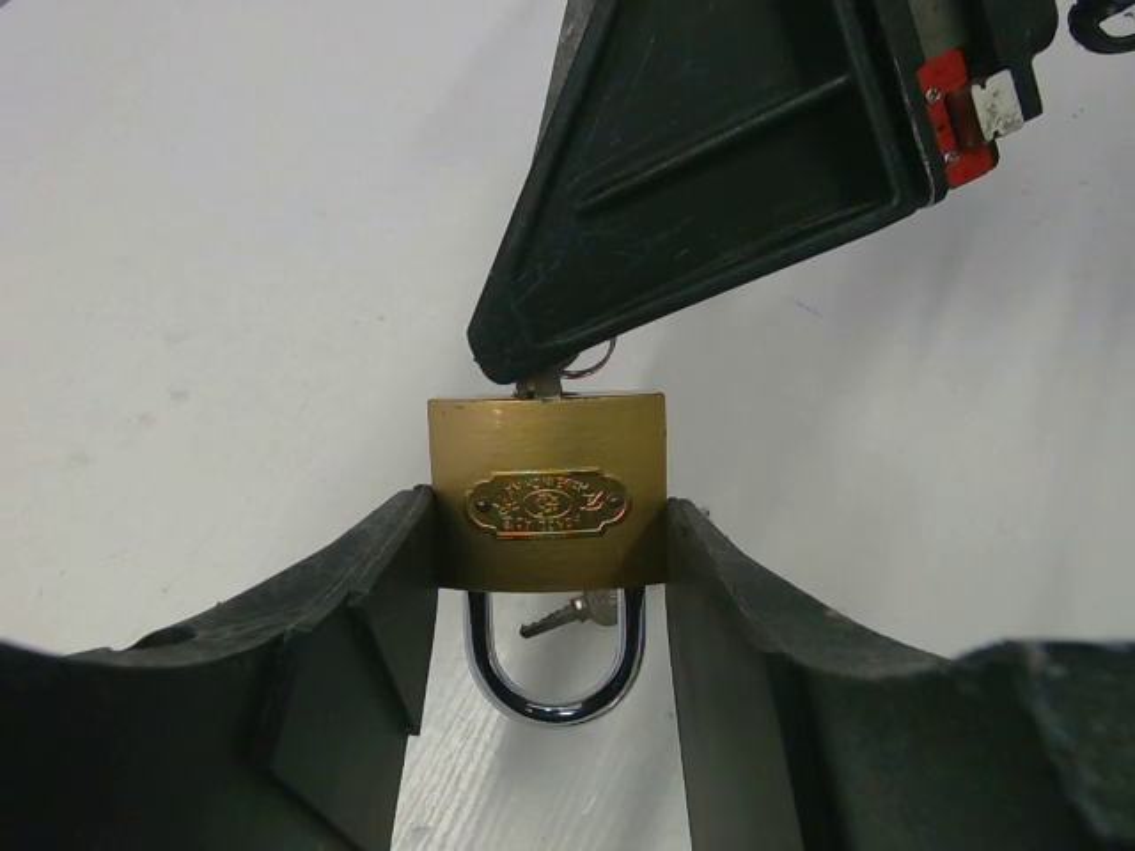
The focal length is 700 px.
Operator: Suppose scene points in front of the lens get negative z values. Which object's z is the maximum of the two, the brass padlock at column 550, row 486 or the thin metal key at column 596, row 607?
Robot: The brass padlock
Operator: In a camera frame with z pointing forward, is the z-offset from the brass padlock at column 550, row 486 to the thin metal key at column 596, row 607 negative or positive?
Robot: Positive
